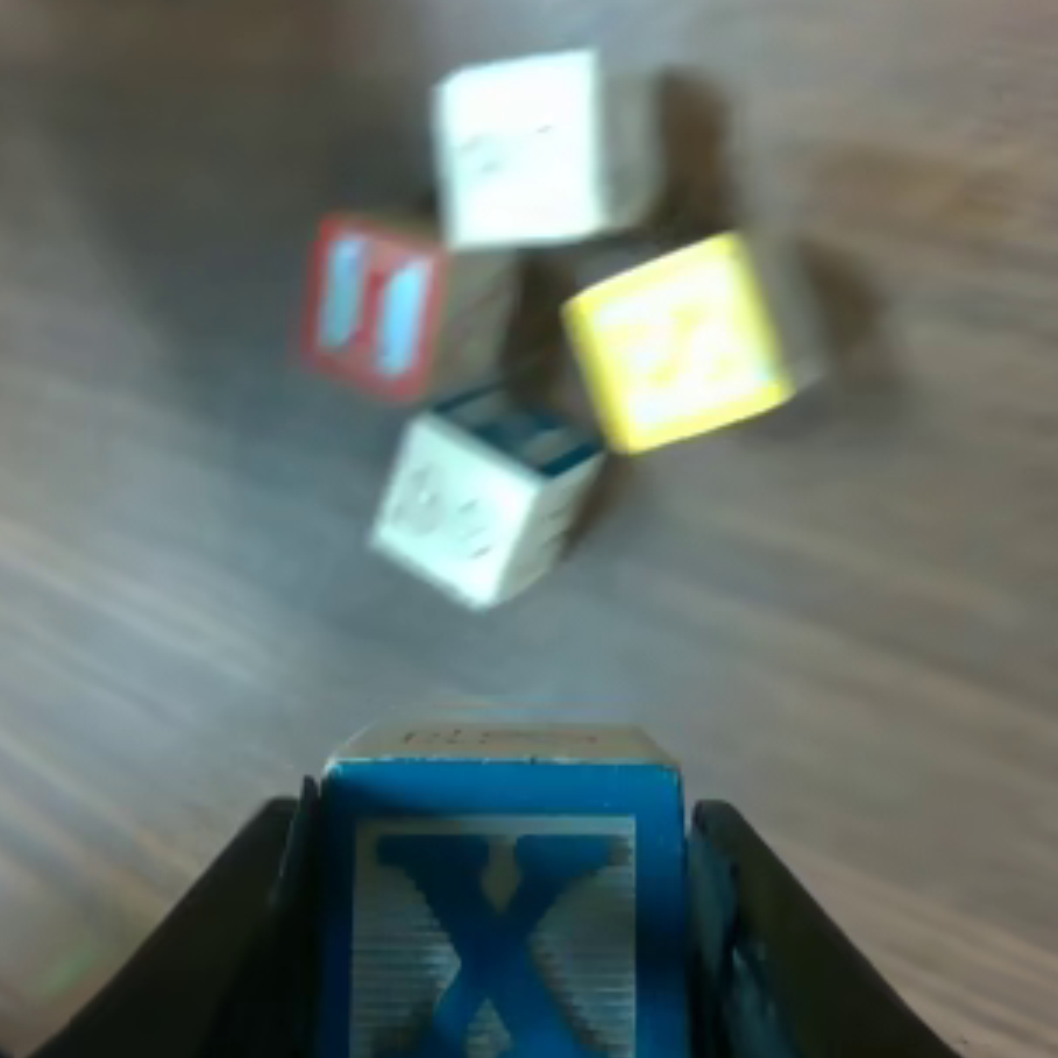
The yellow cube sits 186 millimeters from the camera.
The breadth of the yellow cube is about 29 millimeters.
